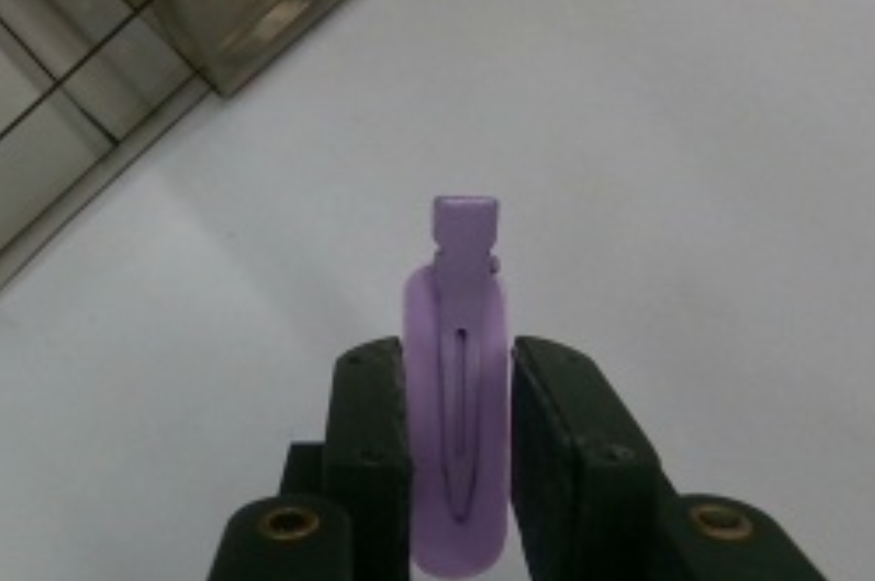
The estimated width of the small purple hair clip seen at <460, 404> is 1.3 centimeters.
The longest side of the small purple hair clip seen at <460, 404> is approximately 4.8 centimeters.
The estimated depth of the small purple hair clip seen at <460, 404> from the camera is 9.5 centimeters.
